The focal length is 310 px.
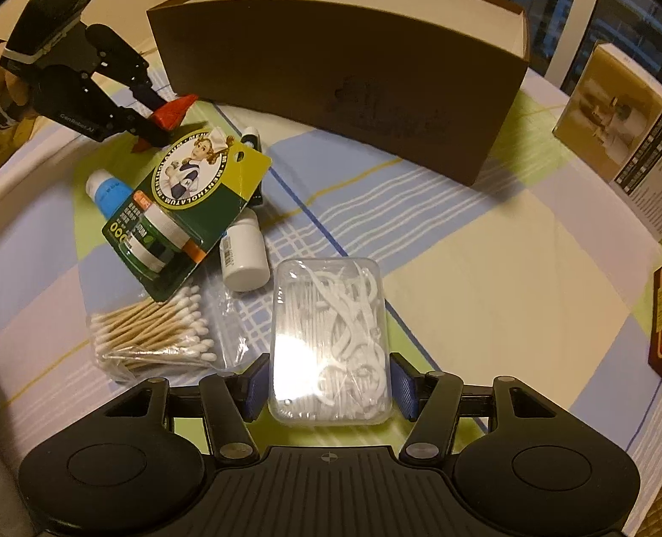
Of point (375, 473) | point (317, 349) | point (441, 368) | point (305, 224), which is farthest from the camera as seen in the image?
point (305, 224)

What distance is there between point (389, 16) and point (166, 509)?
232 mm

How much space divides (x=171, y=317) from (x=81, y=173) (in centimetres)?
21.6

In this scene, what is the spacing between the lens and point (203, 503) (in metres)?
0.039

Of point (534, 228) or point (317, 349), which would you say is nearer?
point (317, 349)

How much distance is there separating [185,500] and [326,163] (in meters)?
0.225

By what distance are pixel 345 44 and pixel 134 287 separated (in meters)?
0.210

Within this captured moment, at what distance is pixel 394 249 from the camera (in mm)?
191

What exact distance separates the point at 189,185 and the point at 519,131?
1.023 ft

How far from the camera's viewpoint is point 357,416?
0.364 feet

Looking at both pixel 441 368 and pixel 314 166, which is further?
pixel 314 166

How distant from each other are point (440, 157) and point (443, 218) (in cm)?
5.1

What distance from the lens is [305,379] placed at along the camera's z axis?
0.383ft

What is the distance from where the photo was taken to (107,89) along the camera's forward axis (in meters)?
0.324

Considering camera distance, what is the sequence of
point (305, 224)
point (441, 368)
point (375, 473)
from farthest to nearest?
point (305, 224) → point (441, 368) → point (375, 473)

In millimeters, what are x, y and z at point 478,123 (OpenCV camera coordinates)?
(100, -98, 182)

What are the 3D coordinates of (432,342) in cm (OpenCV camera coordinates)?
(5.5, 3.9, 16.2)

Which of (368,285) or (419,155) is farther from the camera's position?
(419,155)

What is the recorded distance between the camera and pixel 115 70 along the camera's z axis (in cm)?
19.8

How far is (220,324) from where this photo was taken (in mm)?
161

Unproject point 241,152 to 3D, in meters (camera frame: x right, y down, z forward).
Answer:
(-0.054, -0.072, 0.180)

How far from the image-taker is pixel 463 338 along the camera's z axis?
0.163m

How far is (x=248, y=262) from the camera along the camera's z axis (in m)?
0.155
